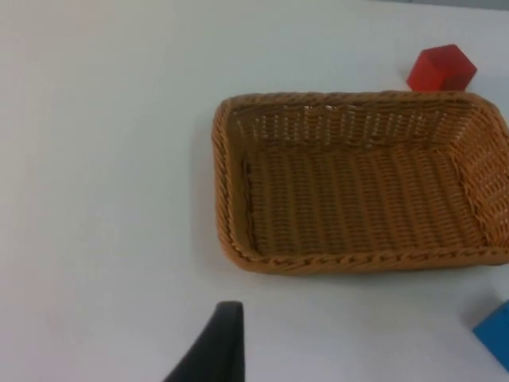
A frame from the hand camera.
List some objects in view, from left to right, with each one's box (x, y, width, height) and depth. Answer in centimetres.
brown wicker basket: [213, 92, 296, 182], 49.5 cm
red cube: [406, 45, 71, 47], 55.8 cm

